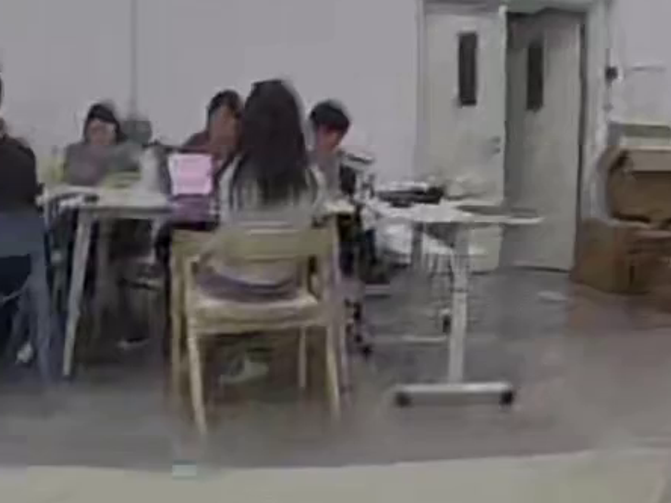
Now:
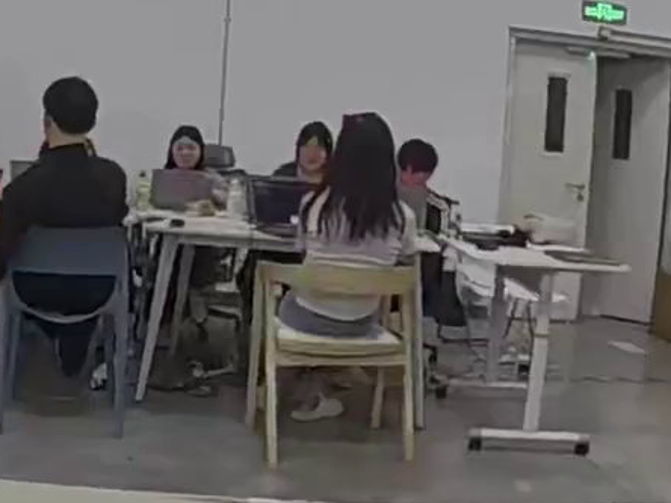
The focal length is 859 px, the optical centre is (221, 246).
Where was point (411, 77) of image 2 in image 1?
[320, 40]
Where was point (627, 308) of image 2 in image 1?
[549, 257]
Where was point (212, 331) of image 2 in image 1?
[134, 303]
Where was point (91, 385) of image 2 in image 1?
[17, 364]
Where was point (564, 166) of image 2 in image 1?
[478, 121]
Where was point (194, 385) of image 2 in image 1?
[120, 357]
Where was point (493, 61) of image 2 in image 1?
[403, 21]
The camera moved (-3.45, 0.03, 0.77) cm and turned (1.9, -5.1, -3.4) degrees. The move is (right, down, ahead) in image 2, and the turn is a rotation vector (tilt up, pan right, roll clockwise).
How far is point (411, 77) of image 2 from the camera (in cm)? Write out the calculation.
In image 1: (320, 40)
Lens distortion: small
With the camera's turn undone = (320, 40) rotated by (-1.9, 5.1, 3.4) degrees = (409, 76)
Shift in x = 409 − 411 = -2 px, too small to triangulate
Depth by eye ≈ 602.5 cm
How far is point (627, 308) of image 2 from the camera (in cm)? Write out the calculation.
In image 1: (549, 257)
Lens distortion: too large to triangulate
Depth by eye ≈ 655.7 cm
